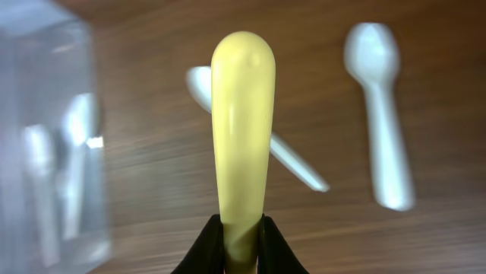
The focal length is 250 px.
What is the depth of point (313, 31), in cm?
23.8
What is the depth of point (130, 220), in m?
0.275
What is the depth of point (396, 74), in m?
0.216
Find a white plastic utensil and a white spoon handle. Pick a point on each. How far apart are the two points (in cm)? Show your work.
White plastic utensil: at (372, 57), depth ≈ 22.2 cm
White spoon handle: at (393, 189), depth ≈ 20.8 cm
Gap across the image ≈ 11.7 cm
Depth gap = 22.2 − 20.8 = 1.4 cm
Straight-line distance = √(gap across the image² + depth gap²) = √(11.7² + 1.4²) = 11.8 cm
